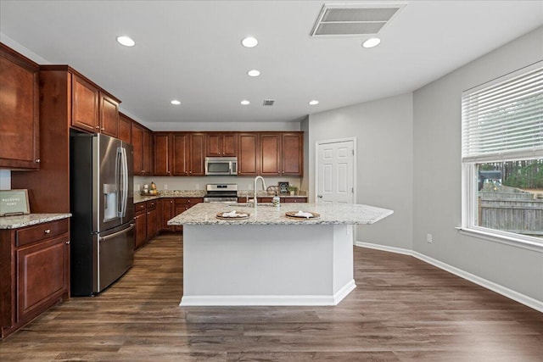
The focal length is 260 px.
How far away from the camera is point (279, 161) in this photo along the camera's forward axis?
5.91m

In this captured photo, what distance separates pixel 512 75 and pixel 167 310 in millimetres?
4106

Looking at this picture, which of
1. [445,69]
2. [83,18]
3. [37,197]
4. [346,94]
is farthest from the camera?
[346,94]

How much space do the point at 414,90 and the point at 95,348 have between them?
16.0 ft

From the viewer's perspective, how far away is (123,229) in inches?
128

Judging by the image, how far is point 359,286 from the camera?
9.71 feet

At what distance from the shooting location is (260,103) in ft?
15.3

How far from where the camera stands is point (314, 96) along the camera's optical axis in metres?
4.27

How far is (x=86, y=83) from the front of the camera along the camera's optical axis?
112 inches

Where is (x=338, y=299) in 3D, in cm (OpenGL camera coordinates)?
(65, -117, -258)

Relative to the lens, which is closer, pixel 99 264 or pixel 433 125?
pixel 99 264

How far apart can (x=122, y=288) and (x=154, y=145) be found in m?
3.66

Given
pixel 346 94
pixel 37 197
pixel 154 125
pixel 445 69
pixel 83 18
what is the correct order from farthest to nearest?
1. pixel 154 125
2. pixel 346 94
3. pixel 445 69
4. pixel 37 197
5. pixel 83 18

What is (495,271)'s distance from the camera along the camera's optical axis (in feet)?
9.36

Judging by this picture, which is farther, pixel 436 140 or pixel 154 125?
pixel 154 125

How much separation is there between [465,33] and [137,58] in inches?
130

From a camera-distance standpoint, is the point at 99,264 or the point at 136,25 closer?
the point at 136,25

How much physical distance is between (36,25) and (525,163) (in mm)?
4783

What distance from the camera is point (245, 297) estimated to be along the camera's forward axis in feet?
8.36

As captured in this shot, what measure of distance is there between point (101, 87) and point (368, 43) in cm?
330

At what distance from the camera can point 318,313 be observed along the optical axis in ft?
7.80

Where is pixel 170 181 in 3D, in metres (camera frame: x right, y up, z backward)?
(-2.38, 0.00, -6.18)

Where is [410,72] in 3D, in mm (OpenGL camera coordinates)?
(1785, 1397, -3389)
